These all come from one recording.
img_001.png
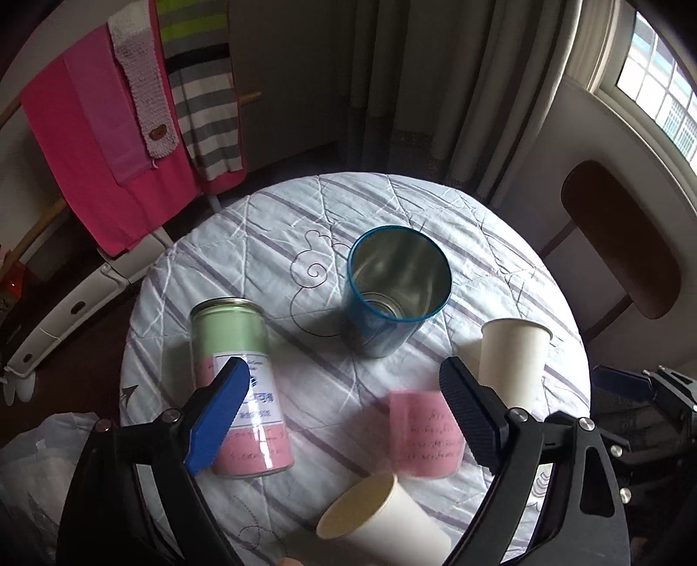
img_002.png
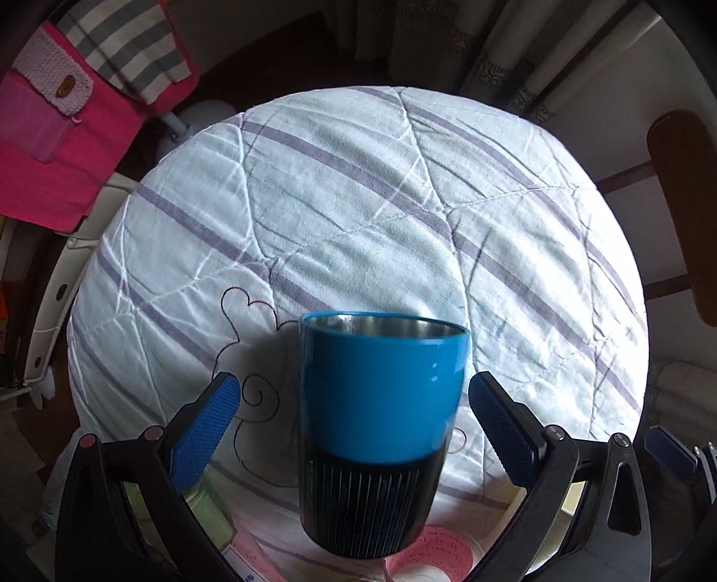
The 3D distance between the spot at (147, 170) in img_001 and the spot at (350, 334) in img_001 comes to 88 centimetres.
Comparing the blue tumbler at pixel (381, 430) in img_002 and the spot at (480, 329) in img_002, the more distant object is the spot at (480, 329) in img_002.
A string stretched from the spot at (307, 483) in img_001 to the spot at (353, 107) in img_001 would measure 120 centimetres.
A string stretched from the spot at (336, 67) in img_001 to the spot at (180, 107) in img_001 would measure 80 centimetres.
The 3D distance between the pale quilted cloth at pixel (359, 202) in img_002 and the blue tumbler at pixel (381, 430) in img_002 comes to 10 centimetres.
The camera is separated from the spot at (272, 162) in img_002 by 13 centimetres.
